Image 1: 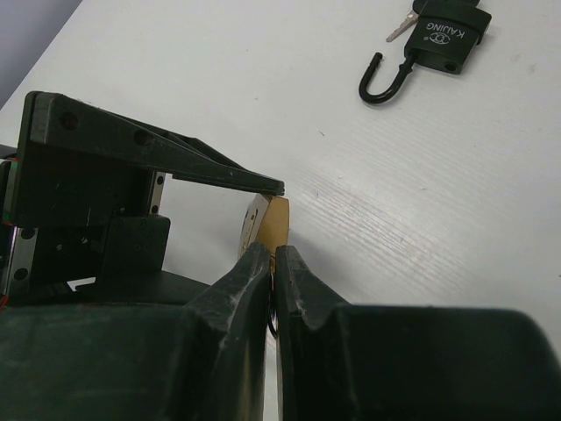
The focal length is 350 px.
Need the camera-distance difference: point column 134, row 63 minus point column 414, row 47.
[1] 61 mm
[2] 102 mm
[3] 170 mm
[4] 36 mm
3

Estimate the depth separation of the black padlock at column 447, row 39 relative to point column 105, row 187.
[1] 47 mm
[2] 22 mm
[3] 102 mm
3

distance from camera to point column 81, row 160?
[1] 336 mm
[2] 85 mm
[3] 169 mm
3

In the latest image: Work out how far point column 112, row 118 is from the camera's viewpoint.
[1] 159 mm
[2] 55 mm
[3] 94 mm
1

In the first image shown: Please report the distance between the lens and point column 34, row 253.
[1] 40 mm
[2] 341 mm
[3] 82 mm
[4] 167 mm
4

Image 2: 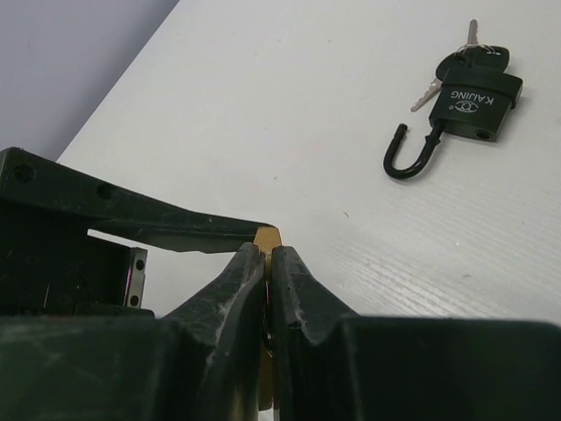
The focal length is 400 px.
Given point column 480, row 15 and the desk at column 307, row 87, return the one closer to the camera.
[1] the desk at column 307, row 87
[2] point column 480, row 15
2

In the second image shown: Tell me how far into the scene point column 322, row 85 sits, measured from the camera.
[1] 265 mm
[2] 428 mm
2

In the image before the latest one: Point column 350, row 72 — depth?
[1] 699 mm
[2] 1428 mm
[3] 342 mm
3

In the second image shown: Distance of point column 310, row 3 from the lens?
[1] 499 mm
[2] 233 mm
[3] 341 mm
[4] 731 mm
1

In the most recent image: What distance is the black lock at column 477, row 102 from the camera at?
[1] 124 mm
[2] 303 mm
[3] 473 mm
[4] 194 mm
2

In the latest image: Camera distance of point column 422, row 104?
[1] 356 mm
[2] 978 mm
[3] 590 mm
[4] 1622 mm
1

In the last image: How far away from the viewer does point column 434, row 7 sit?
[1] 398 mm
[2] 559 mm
1

